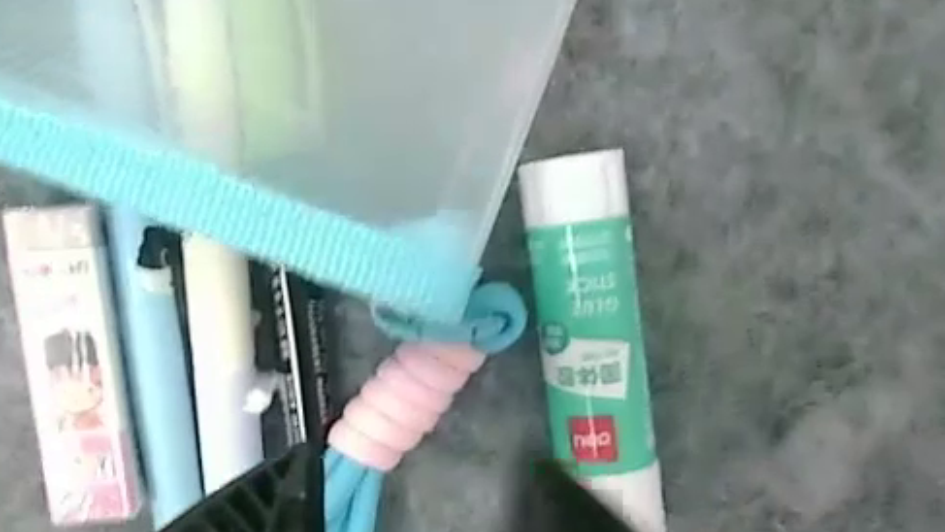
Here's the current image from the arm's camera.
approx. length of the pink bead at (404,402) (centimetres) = 3.0
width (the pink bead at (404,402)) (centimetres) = 1.6
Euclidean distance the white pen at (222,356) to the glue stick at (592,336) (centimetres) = 7.3
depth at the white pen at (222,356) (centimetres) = 17.5
